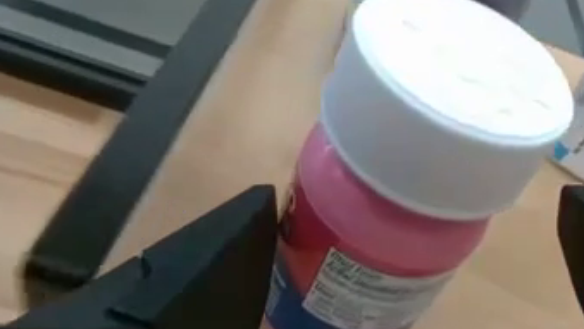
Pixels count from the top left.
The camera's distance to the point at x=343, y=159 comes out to 0.09 m.
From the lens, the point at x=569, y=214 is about 0.10 m away.
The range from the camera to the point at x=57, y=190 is 0.32 m.
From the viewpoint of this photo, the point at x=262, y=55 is 0.20 m away.
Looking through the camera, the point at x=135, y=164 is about 0.11 m away.
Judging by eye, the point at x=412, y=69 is 0.08 m from the camera.
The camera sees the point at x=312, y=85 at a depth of 0.19 m.
